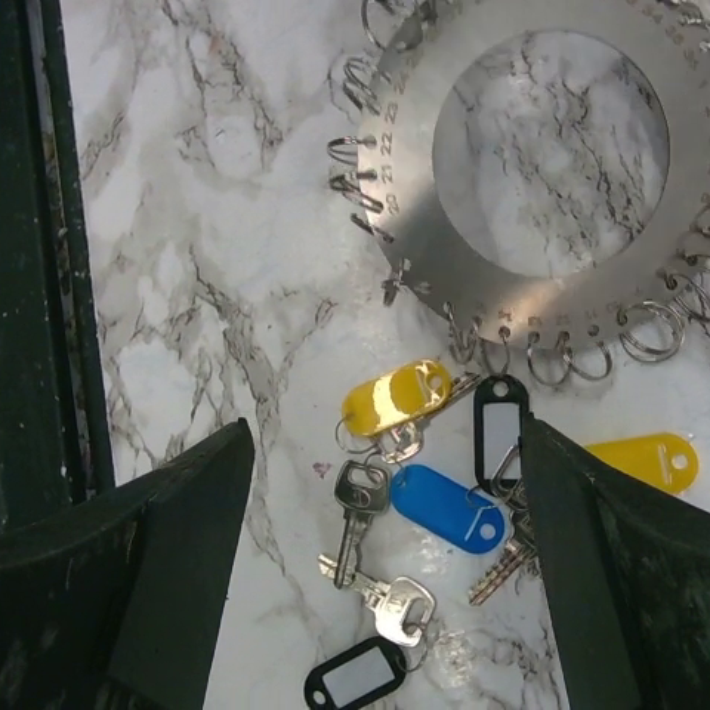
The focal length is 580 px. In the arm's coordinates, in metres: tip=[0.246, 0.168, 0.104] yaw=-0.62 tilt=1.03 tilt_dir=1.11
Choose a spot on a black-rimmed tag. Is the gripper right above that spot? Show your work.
Black-rimmed tag: at (363, 673)
Where the gripper would land: (449, 437)
Error right in the picture ≈ -0.037 m
Error up in the picture ≈ -0.096 m
Picture right, in the arm's axes = (cos(yaw), sin(yaw)) = (cos(-0.62), sin(-0.62)) = (0.814, -0.581)
Picture up, in the arm's axes = (-sin(yaw), cos(yaw)) = (0.581, 0.814)
Move = error right * picture right + error up * picture up = -0.037 * (0.814, -0.581) + (-0.096) * (0.581, 0.814) = (-0.086, -0.057) m
New position = tip + move = (0.246, 0.168) + (-0.086, -0.057) = (0.160, 0.111) m
Length of the move = sqrt((-0.086)^2 + (-0.057)^2) = 0.103 m
Lined up (within 0.02 m)? 0.103 >= 0.02, so no
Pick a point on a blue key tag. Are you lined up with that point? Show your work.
Blue key tag: at (428, 499)
Where the gripper would land: (449, 437)
Error right in the picture ≈ -0.009 m
Error up in the picture ≈ -0.025 m
Picture right, in the arm's axes = (cos(yaw), sin(yaw)) = (cos(-0.62), sin(-0.62)) = (0.814, -0.581)
Picture up, in the arm's axes = (-sin(yaw), cos(yaw)) = (0.581, 0.814)
Move = error right * picture right + error up * picture up = -0.009 * (0.814, -0.581) + (-0.025) * (0.581, 0.814) = (-0.022, -0.015) m
New position = tip + move = (0.246, 0.168) + (-0.022, -0.015) = (0.224, 0.153) m
Length of the move = sqrt((-0.022)^2 + (-0.015)^2) = 0.027 m
Lined up (within 0.02 m)? 0.027 >= 0.02, so no
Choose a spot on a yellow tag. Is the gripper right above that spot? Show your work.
Yellow tag: at (408, 392)
Where the gripper would land: (449, 437)
Error right in the picture ≈ -0.016 m
Error up in the picture ≈ 0.018 m
Picture right, in the arm's axes = (cos(yaw), sin(yaw)) = (cos(-0.62), sin(-0.62)) = (0.814, -0.581)
Picture up, in the arm's axes = (-sin(yaw), cos(yaw)) = (0.581, 0.814)
Move = error right * picture right + error up * picture up = -0.016 * (0.814, -0.581) + 0.018 * (0.581, 0.814) = (-0.003, 0.024) m
New position = tip + move = (0.246, 0.168) + (-0.003, 0.024) = (0.243, 0.192) m
Length of the move = sqrt((-0.003)^2 + 0.024^2) = 0.024 m
Lined up (within 0.02 m)? 0.024 >= 0.02, so no
